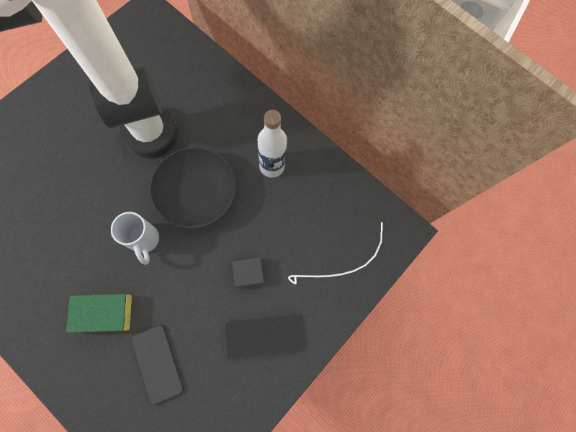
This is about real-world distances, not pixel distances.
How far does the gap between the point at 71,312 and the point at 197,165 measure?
1.322 feet

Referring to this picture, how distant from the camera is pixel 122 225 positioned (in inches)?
31.89

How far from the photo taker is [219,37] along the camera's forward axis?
123.2cm

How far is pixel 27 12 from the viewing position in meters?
0.60

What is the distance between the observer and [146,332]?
2.653ft

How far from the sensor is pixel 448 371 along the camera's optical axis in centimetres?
145.1

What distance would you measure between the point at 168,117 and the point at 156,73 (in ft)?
0.50

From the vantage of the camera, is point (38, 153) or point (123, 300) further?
point (38, 153)

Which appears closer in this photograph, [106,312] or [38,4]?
[38,4]

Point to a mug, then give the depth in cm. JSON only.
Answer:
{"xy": [132, 231], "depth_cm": 86.5}

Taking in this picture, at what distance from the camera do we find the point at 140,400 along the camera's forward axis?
0.78m

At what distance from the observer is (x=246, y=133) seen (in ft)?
3.09

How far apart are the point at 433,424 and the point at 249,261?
1060 millimetres

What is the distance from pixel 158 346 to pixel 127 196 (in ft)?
1.12

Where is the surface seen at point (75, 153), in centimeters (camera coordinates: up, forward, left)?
(14.6, 90.9, 49.6)

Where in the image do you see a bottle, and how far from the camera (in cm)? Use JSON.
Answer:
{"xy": [272, 145], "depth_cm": 76.4}

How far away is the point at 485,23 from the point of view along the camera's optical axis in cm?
134.1

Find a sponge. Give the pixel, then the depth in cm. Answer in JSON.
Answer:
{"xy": [99, 313], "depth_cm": 78.4}

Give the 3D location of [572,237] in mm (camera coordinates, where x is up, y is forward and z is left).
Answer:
(-91, 1605, -1177)

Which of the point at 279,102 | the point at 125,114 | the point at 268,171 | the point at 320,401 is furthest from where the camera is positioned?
the point at 320,401
